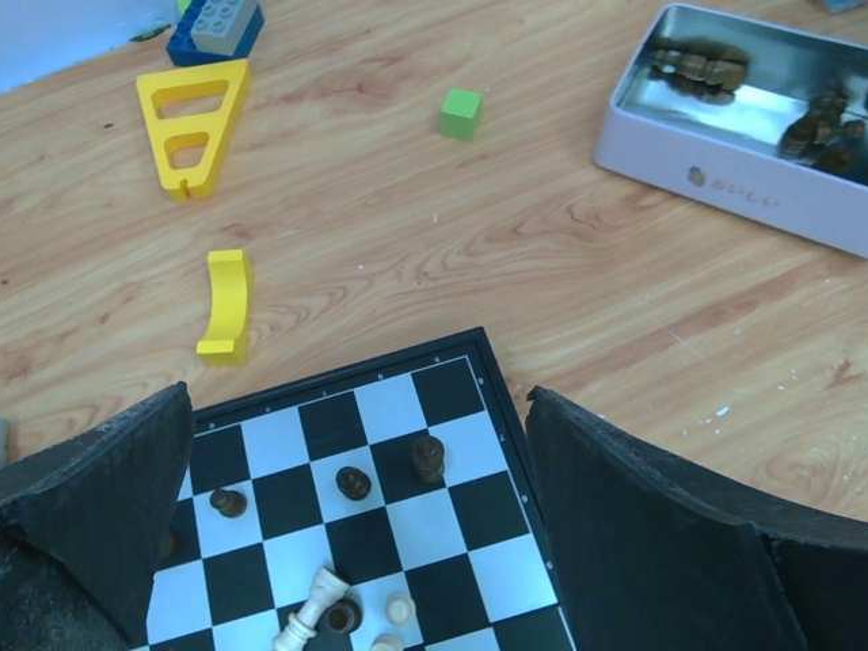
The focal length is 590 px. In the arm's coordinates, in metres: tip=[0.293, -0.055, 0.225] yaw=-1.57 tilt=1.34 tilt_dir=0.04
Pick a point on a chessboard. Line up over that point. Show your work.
Chessboard: at (440, 541)
Going straight down, the gripper lands at: (413, 511)
Offset right in the image ≈ 0.014 m
Offset up in the image ≈ -0.016 m
Image right, in the arm's axes = (cos(yaw), sin(yaw)) = (cos(-1.57), sin(-1.57)) = (0.001, -1.000)
Image up, in the arm's axes = (-sin(yaw), cos(yaw)) = (1.000, 0.001)
Move = offset right × image right + offset up × image up = 0.014 × (0.001, -1.000) + (-0.016) × (1.000, 0.001) = (-0.016, -0.014) m
Goal = tip + move = (0.293, -0.055) + (-0.016, -0.014) = (0.277, -0.069) m
Distance to move = √((-0.016)² + (-0.014)²) = 0.021 m
Lined up already (within 0.02 m)? 0.021 ≥ 0.02, so no
